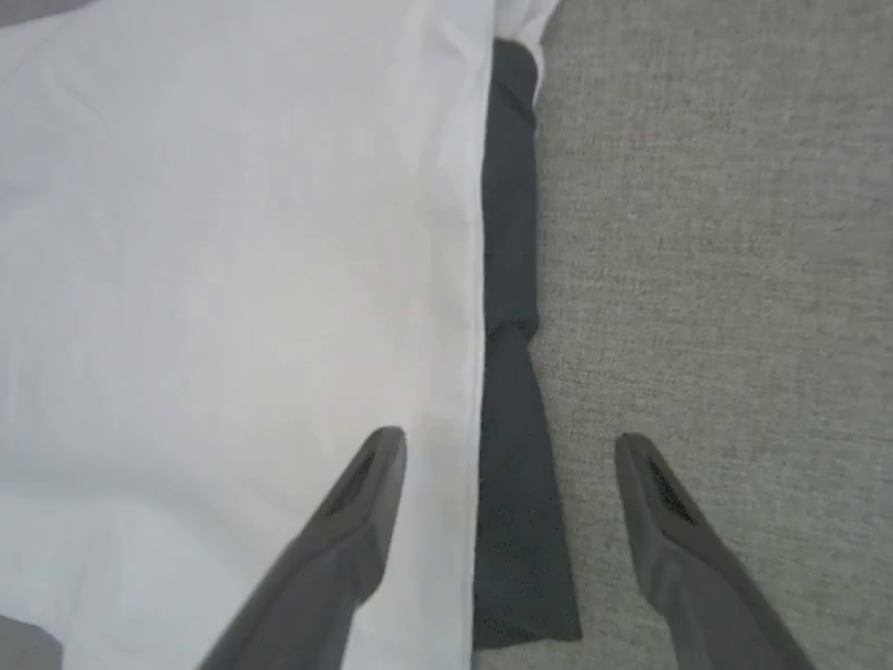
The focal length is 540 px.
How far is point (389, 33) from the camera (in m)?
0.125
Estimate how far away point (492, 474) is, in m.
0.122
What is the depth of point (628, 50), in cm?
11.0
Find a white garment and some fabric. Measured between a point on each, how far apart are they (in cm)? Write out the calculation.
White garment: at (133, 221), depth ≈ 16.0 cm
Fabric: at (525, 590), depth ≈ 12.1 cm
Gap across the image ≈ 15.0 cm
Depth gap = 16.0 - 12.1 = 3.9 cm
Distance = sqrt(gap across the image^2 + depth gap^2) = sqrt(15.0^2 + 3.9^2) = 15.5 cm
